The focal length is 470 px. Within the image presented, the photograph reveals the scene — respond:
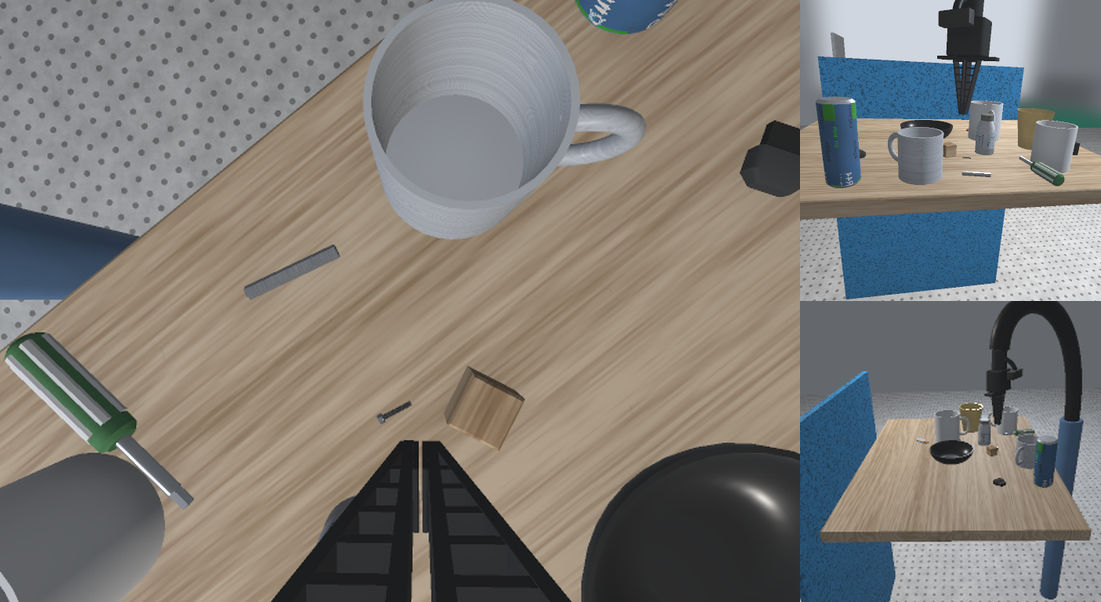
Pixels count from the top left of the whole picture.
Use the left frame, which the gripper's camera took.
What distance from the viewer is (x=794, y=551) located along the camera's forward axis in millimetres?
234

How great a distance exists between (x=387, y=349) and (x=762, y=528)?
21.0 cm

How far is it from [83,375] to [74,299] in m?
0.043

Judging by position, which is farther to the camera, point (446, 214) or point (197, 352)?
point (197, 352)

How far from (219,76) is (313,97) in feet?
3.741

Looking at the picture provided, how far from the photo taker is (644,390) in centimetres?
24.5

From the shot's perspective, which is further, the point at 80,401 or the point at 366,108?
the point at 80,401

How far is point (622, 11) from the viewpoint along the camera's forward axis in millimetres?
225

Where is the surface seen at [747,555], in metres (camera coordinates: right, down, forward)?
(0.175, 0.128, 0.239)

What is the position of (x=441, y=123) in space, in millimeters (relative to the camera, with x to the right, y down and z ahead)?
(22, -92, 245)

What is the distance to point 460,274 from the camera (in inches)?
9.78

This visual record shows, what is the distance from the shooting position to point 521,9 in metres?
0.168

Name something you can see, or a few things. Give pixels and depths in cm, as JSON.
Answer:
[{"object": "mug", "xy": [478, 114], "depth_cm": 24.4}, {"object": "bowl", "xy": [702, 529], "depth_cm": 24.0}, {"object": "cube", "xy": [482, 408], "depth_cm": 22.1}, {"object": "screwdriver", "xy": [85, 405], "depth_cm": 23.3}, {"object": "bolt", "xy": [391, 412], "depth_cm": 24.6}, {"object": "plug", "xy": [773, 161], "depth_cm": 23.1}]

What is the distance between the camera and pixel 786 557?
0.236 meters

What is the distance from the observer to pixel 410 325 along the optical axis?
0.249 metres

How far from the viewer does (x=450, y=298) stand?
0.248m

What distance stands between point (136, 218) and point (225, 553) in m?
1.174
